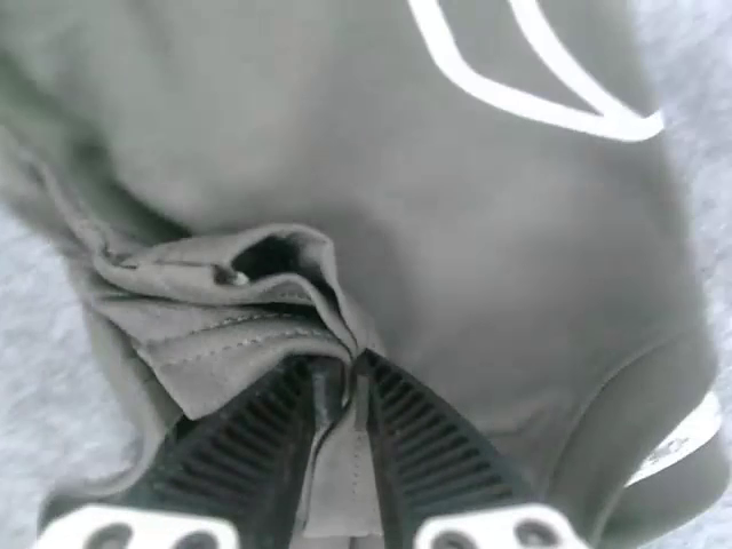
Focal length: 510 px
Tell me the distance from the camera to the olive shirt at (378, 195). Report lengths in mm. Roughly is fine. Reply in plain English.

134 mm, roughly.

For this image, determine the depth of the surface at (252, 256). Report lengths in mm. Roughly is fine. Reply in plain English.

Somewhere near 129 mm.

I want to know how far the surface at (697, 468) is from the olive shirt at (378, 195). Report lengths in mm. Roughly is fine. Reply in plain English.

Somewhere around 114 mm.

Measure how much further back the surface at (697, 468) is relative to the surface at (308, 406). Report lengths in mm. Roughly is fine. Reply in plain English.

By about 27 mm.

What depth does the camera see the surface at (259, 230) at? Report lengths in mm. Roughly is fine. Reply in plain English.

Roughly 127 mm.

